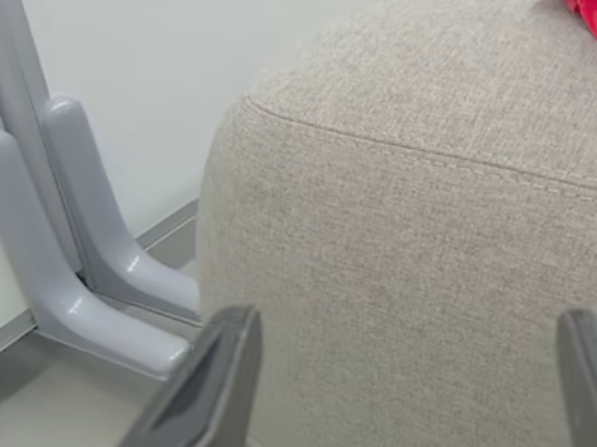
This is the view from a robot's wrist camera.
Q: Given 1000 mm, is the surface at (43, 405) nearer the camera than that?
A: Yes.
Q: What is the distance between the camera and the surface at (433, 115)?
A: The depth is 327 mm.
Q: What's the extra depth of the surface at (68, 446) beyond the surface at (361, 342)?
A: The surface at (68, 446) is farther by 273 mm.
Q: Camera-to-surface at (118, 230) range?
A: About 699 mm.
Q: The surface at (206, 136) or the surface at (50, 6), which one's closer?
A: The surface at (50, 6) sits closer.
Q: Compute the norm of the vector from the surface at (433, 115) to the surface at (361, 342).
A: Looks like 109 mm.
